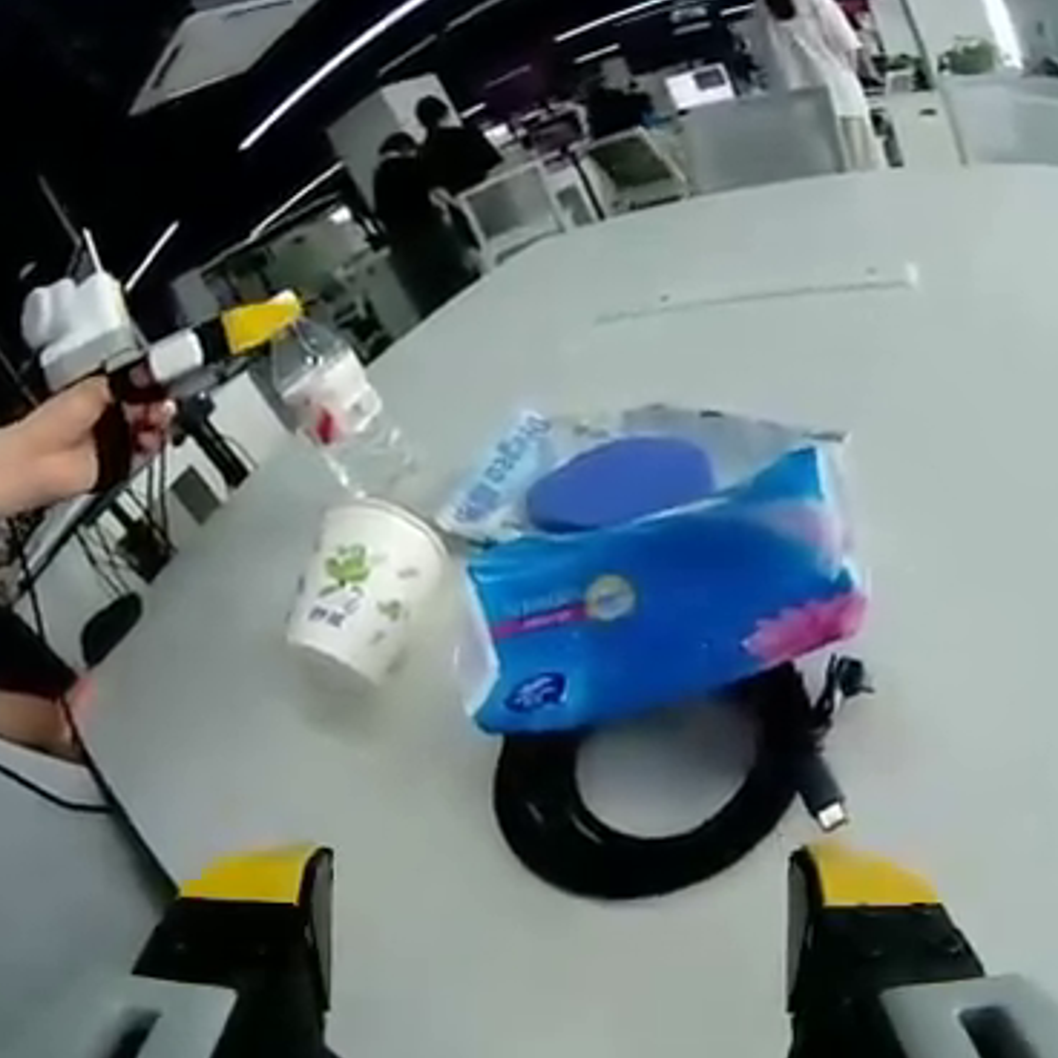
Is the white paper cup at column 380, row 559's width under 140 millimetres? Answer yes or no. -> yes
From this vantage point, how far off is the white paper cup at column 380, row 559? Give it in millimeters. Just the number. -> 277
